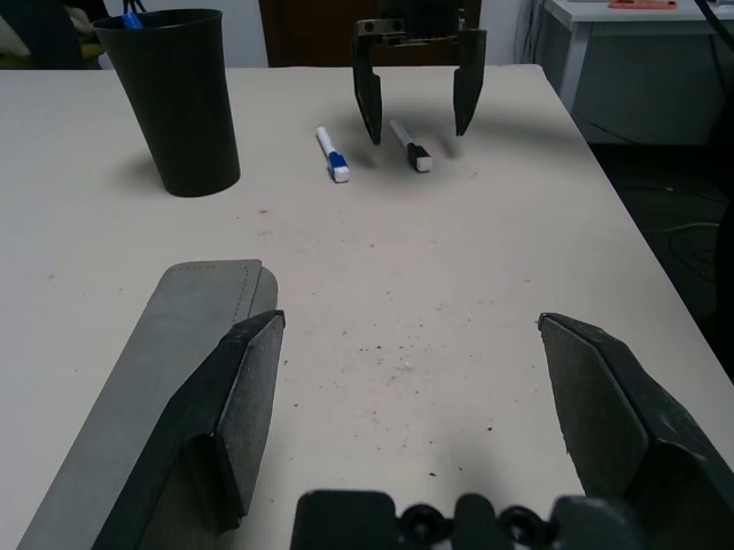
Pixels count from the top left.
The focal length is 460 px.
What depth would a depth sensor at the camera report for the blue cap near (336, 162)?
0.361 m

How far from the black cap near (416, 154) is point (521, 524)?
0.335 m

Please identify which of the black cap near (416, 154) and point (405, 439) is nearest the camera.
point (405, 439)

